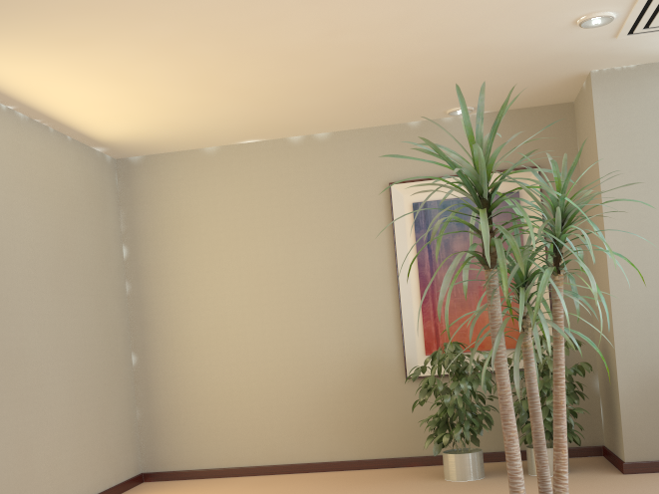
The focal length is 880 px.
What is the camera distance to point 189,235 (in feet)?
26.7

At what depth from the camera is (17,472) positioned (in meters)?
5.78

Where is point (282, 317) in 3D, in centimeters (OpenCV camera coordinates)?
(-43, 64, 794)

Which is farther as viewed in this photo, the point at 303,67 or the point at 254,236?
the point at 254,236

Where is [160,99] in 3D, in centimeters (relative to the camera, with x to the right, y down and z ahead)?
(-124, -107, 648)

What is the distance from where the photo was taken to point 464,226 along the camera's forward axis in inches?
305

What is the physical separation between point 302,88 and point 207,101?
720 millimetres

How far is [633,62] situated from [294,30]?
9.20 feet

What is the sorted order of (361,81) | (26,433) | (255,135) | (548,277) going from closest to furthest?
(548,277), (26,433), (361,81), (255,135)

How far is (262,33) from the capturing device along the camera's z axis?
5.33m

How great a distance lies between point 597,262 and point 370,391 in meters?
2.22

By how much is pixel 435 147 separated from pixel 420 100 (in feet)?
14.2

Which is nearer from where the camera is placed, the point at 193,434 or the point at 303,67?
the point at 303,67

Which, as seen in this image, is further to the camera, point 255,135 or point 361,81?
point 255,135

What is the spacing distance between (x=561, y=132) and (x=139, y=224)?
3.87 meters

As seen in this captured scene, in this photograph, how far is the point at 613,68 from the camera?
6.81m

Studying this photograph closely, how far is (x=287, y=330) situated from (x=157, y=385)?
4.41ft

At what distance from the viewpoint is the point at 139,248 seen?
819 cm

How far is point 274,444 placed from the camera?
25.8ft

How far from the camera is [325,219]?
26.1 ft

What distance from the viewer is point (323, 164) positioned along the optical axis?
8.01m

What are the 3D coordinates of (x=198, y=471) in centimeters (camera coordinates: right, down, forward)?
(-120, 207, 791)

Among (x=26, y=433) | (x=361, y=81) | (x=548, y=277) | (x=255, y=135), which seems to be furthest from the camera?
(x=255, y=135)
